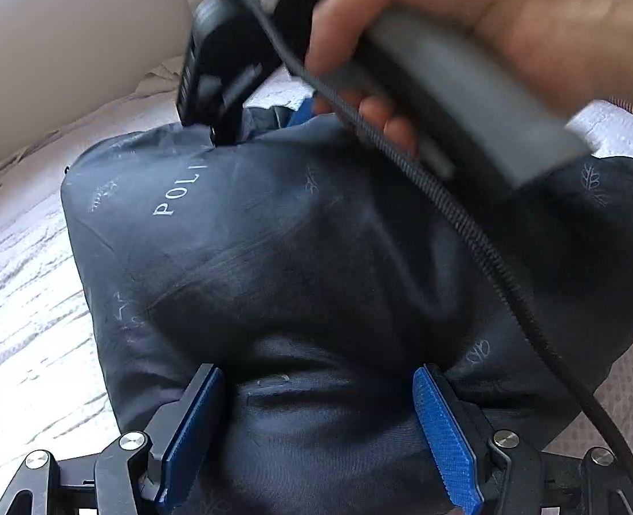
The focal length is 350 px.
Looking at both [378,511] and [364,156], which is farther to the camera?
[364,156]

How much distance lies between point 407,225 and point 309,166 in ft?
0.146

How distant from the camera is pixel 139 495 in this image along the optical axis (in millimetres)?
54

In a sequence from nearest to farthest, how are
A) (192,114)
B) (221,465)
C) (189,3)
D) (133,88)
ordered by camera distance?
(221,465)
(192,114)
(189,3)
(133,88)

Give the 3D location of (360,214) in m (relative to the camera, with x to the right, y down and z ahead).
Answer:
(0.015, -0.015, 0.120)

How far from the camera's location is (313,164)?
0.438 feet

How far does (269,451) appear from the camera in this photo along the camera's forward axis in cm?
9.5

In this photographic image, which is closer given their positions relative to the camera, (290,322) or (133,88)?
(290,322)

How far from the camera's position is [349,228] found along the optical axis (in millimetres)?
118

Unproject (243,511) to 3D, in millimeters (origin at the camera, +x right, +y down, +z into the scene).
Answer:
(-23, 78, 87)

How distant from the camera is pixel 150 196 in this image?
0.139 m

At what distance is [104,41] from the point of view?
65.0cm

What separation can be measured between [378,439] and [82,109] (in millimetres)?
989

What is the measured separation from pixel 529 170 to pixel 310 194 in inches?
2.96

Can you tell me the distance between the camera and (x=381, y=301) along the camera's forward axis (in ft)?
0.368

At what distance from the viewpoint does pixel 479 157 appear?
8.4 cm

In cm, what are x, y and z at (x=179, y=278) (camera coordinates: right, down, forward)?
(-4.8, 0.7, 11.7)

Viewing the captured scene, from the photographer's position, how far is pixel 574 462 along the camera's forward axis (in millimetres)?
59

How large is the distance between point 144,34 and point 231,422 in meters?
0.965

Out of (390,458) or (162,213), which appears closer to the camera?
(390,458)

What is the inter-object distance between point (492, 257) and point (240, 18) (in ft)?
0.423

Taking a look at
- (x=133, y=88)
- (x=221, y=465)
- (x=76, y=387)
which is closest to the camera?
(x=221, y=465)

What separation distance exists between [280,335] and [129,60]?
3.084 feet
